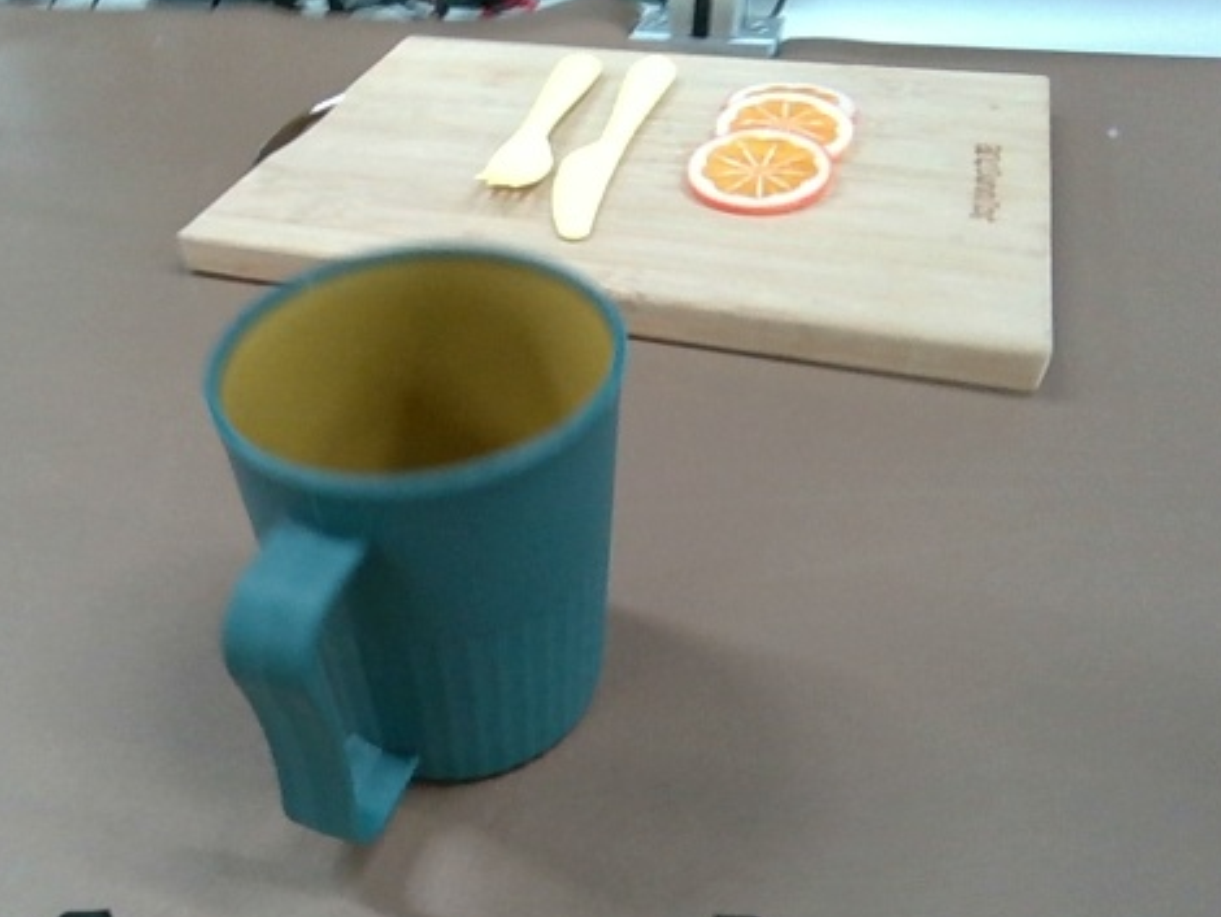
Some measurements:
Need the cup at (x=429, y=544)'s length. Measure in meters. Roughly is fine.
approx. 0.12 metres
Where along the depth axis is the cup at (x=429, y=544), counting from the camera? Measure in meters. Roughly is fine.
approx. 0.18 metres
